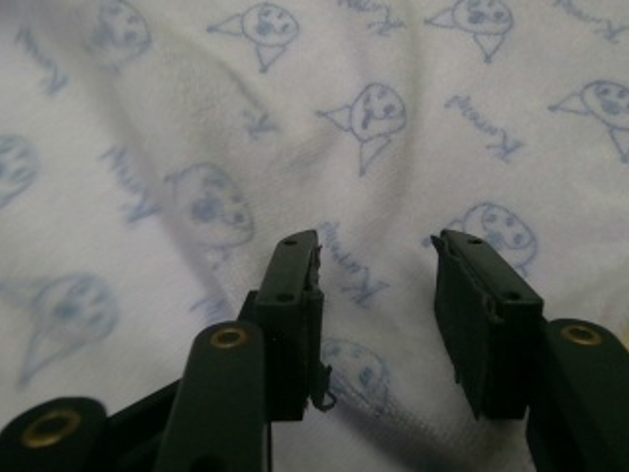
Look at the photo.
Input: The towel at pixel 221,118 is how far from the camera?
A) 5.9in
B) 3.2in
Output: A) 5.9in
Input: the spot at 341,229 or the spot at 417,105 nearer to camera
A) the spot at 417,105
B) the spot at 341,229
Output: B) the spot at 341,229
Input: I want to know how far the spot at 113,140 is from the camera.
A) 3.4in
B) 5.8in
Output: B) 5.8in
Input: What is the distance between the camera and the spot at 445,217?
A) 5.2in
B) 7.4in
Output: A) 5.2in
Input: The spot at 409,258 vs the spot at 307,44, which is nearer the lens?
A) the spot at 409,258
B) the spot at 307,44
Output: A) the spot at 409,258
